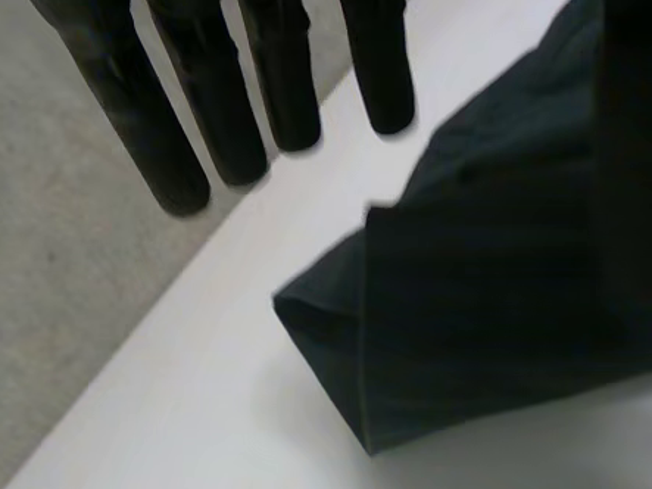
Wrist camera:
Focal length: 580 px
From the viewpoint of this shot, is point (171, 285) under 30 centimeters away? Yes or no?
No.
